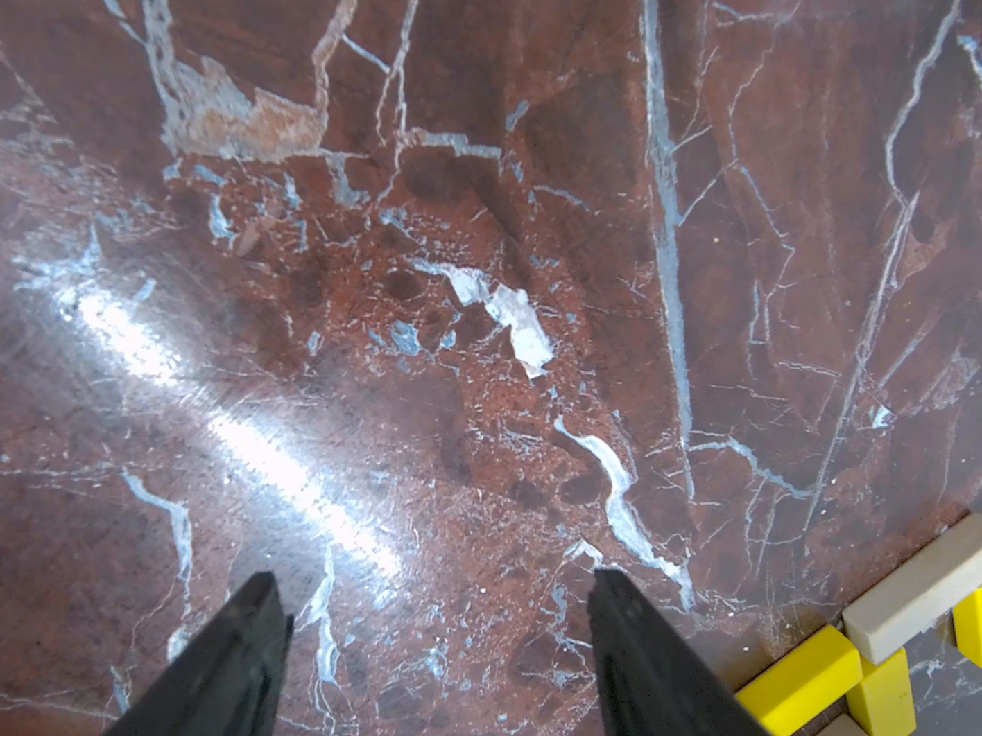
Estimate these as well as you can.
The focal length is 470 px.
jaw alignment to the yellow building block at 881,705: 24.8 centimetres to the right and 20.4 centimetres down
the yellow building block at 881,705 forward distance from tips along the tool axis: 8.1 centimetres
